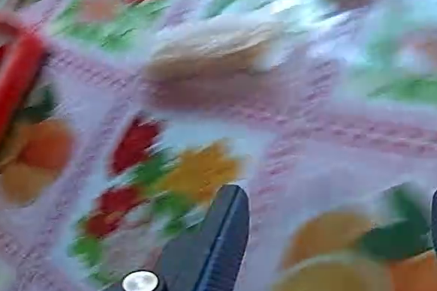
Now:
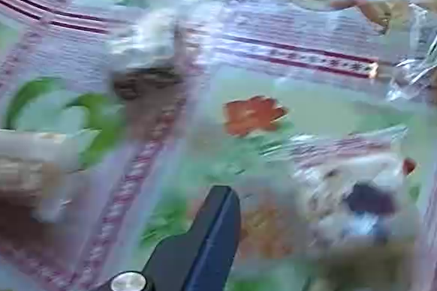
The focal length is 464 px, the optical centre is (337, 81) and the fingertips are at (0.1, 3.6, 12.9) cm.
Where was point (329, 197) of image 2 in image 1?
out of view
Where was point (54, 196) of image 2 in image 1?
[275, 49]
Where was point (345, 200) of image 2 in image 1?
out of view
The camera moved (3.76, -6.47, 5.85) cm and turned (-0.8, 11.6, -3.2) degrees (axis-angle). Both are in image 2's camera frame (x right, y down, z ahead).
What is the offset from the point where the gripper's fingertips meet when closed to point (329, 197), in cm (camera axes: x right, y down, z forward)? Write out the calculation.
Match in image 1: out of view, so can't triangulate
Depth ≈ 13.3 cm
Right of the camera = (x − centre x) × depth ÷ focal length = (329 − 337) × 13.3 ÷ 464 = -0.2 cm
Down from the camera = (y − centre y) × depth ÷ focal length = (197 − 81) × 13.3 ÷ 464 = 3.3 cm
From the fingertips = (right, down, depth) − fingertips = (-0.2, 3.3, 13.3) − (0.1, 3.6, 12.9) = (-0.3, -0.3, 0.4) cm
Is that point where the fingertips would close? yes
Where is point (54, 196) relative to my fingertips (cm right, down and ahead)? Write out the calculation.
Match in image 1: (275, 49)
Lens distortion: too large to triangulate
Depth ≈ 15.3 cm
Right of the camera ≈ -11.1 cm
Down from the camera ≈ 4.5 cm
From the fingertips = (right, down, depth) − fingertips = (-11.1, 4.5, 15.3) − (0.1, 3.6, 12.9) = (-11.2, 0.9, 2.4) cm
Is that point where the fingertips would close? no
